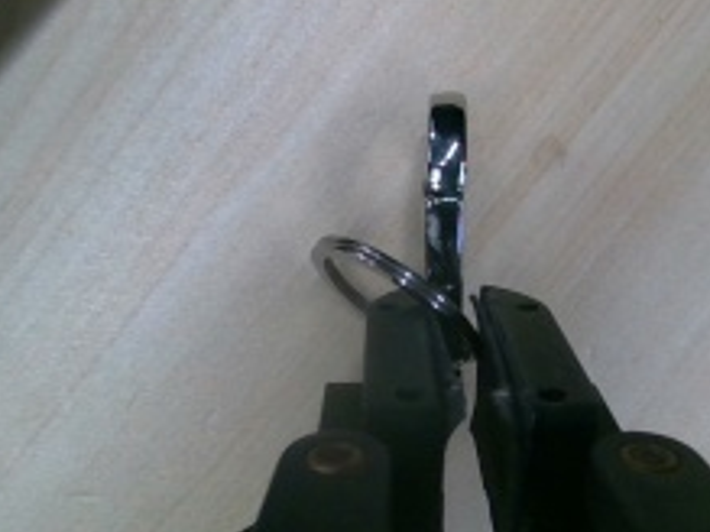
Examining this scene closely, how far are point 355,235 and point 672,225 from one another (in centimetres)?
5.9

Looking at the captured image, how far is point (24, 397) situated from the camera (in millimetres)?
118

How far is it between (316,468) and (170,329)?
58 millimetres

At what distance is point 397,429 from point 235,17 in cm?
7.8

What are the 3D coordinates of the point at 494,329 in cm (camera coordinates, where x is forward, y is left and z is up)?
(9.3, -1.9, -0.8)

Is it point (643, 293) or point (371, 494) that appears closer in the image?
point (371, 494)

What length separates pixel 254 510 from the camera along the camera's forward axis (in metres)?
0.12

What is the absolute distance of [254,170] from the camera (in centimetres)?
12.1

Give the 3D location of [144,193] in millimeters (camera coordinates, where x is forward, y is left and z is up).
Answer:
(120, 35, 12)

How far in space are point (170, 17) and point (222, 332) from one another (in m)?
0.05

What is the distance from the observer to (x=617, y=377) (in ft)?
0.42

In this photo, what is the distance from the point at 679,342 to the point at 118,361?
0.330 feet

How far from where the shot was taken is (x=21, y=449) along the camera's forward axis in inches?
4.66

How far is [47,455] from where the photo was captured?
0.389ft

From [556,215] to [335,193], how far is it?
0.130ft

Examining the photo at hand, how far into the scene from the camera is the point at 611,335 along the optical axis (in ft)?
0.42

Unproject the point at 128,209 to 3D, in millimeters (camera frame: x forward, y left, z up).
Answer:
(119, 38, 9)

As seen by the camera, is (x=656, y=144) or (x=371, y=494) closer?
(x=371, y=494)

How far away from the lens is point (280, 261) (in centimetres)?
12.2

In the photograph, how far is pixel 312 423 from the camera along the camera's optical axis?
0.12m
